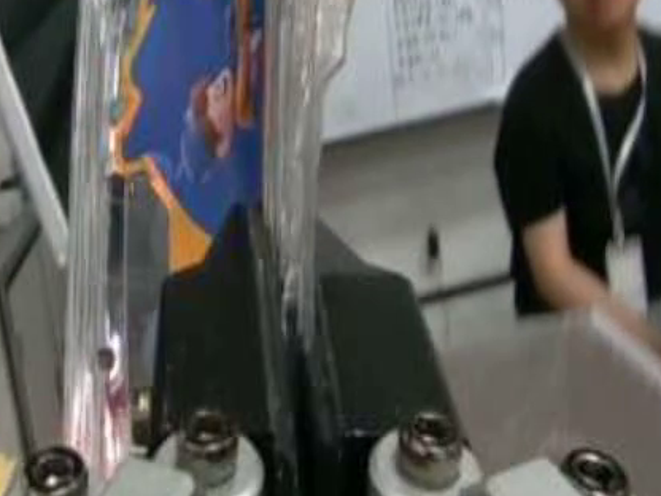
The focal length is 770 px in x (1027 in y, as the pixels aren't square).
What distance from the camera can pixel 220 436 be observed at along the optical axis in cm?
9.0

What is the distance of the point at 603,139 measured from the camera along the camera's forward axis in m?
1.785

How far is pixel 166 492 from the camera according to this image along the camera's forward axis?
0.079 meters

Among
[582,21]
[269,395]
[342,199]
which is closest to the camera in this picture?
[269,395]

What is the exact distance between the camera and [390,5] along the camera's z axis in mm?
2610

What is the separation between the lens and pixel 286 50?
0.418 ft

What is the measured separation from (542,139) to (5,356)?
1262mm

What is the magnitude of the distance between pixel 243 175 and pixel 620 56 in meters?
1.783

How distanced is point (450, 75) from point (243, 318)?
105.00 inches

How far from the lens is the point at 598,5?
1.680 m

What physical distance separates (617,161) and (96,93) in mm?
1763

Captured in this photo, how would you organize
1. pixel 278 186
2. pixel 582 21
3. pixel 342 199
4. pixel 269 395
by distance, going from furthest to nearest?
pixel 342 199 → pixel 582 21 → pixel 278 186 → pixel 269 395

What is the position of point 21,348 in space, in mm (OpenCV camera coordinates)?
(-738, 183, 1762)

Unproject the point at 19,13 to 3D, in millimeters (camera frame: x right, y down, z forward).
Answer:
(-481, -272, 1134)

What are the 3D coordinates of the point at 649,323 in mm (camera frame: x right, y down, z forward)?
(683, 123, 1820)

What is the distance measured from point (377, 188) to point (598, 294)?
3.901 ft

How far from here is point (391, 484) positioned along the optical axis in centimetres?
9.0

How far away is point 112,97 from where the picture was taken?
0.530 ft

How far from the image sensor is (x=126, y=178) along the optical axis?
158 millimetres

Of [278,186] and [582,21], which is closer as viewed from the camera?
[278,186]

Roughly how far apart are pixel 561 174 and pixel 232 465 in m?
1.775

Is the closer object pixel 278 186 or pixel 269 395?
pixel 269 395
